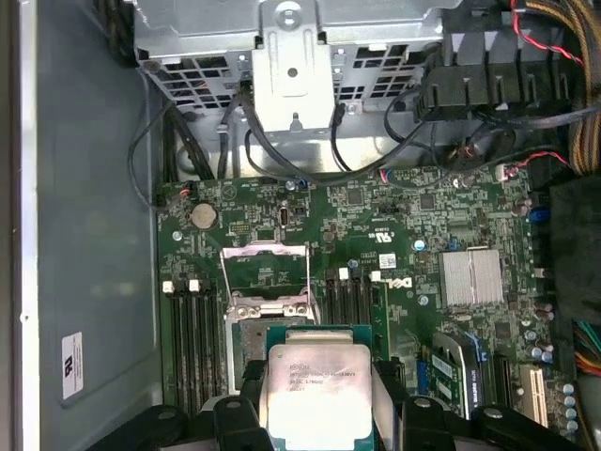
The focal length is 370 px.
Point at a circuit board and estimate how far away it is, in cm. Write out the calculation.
Pixel: (374, 239)
Opposite edges: (162, 284), (539, 300)
Size in the image = sqrt((539 - 162)^2 + (300 - 284)^2) = 377 px
True size: about 29.6 cm
Distance from the camera = focal length * true size / size in the image = 370 * 29.6 / 377 = 29.1 cm
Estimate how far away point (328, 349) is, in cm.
15.7
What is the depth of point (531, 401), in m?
0.279
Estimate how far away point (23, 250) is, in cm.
15.4
